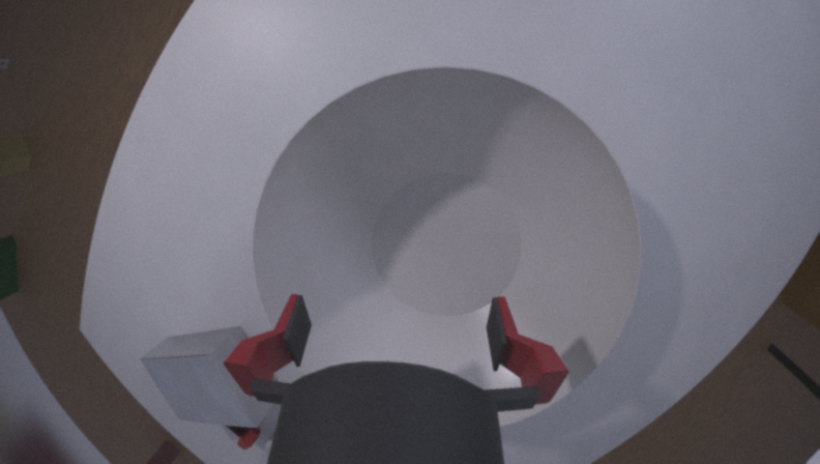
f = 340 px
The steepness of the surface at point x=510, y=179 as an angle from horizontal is 39 degrees.
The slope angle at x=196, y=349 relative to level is 90 degrees.
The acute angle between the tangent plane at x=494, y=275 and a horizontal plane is 0 degrees.
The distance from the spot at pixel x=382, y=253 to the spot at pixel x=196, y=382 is 228 millimetres.
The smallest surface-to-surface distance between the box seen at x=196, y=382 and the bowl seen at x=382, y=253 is 103 millimetres.
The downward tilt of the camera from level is 73 degrees.
